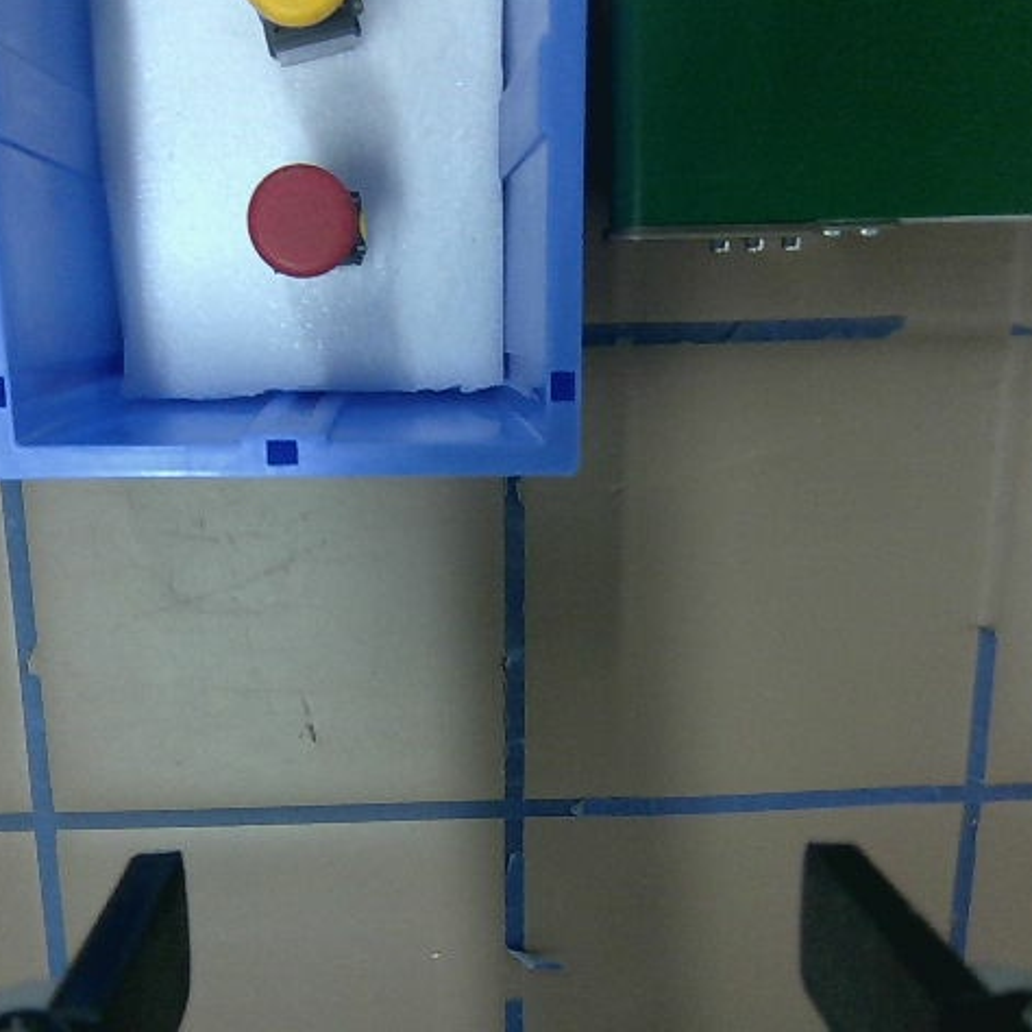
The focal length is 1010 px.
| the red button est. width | 38mm |
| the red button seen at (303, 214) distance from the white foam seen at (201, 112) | 102mm |
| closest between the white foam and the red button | the red button |
